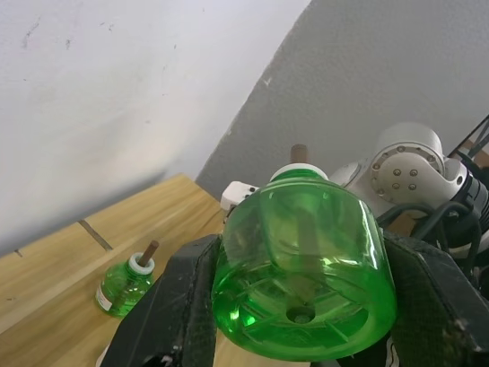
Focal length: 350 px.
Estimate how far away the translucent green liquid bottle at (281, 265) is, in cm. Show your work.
True size ≈ 3.9 cm
Edges: (218, 265), (388, 265)
Apparent size = 388 - 218 = 170 px
Depth = focal length × true size / apparent size = 350 × 3.9 / 170 = 8.0 cm
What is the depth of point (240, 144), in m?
0.77
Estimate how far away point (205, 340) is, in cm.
7.5
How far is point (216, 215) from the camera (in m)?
0.52
